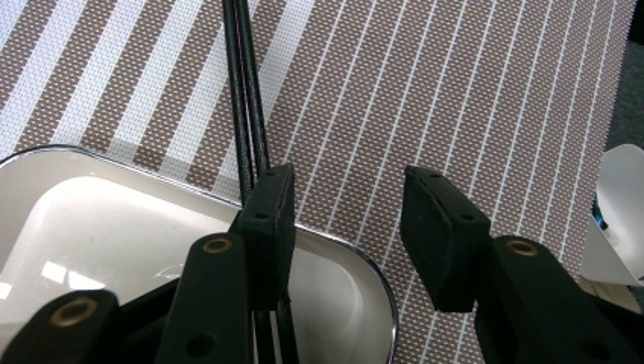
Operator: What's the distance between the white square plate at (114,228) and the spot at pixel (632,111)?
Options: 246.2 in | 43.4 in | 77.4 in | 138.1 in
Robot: 43.4 in
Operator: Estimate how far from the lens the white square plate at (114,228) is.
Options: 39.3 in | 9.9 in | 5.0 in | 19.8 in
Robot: 5.0 in
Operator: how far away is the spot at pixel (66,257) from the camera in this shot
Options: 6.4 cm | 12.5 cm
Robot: 12.5 cm
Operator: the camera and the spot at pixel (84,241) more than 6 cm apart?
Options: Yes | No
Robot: Yes
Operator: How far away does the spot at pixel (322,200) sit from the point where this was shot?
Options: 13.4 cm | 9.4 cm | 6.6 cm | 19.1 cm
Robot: 13.4 cm
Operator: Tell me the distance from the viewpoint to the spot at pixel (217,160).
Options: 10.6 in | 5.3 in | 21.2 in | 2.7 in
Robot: 5.3 in
